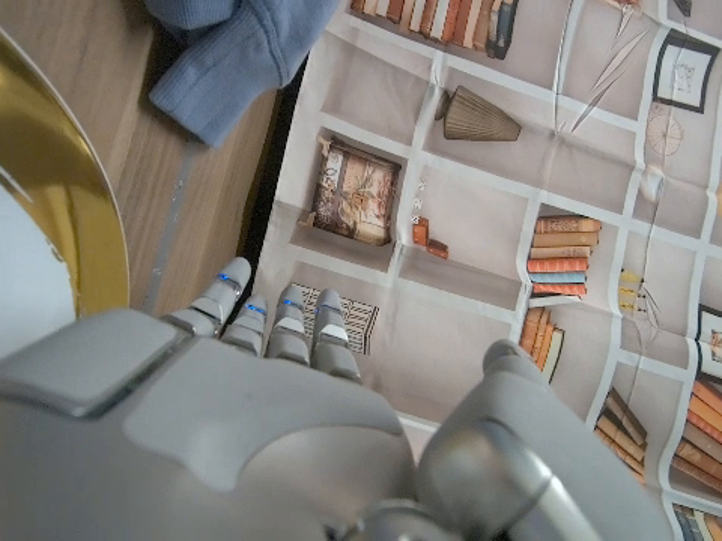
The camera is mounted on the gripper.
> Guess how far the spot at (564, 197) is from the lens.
54.4 centimeters
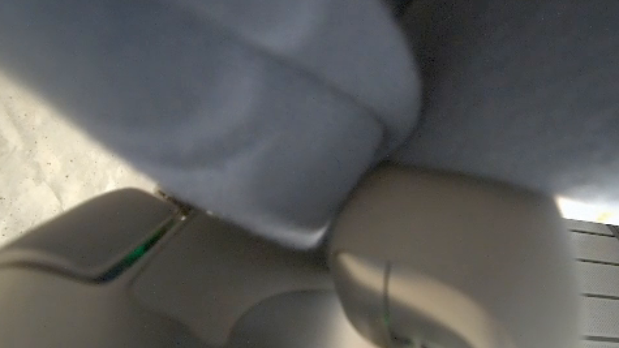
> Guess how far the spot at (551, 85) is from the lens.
4.5 centimeters
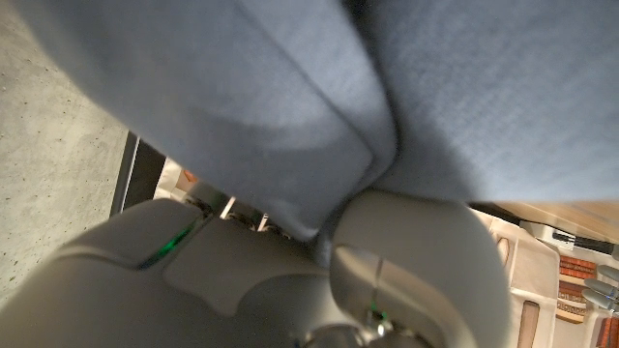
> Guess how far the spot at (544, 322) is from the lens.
68.8 centimeters
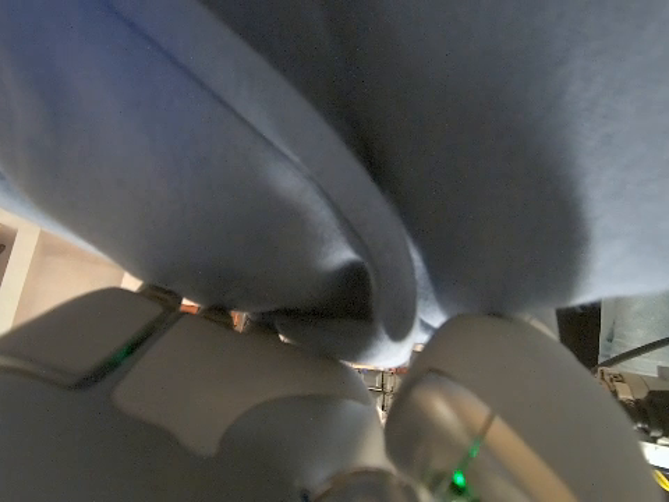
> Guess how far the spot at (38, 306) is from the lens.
34.2 centimeters
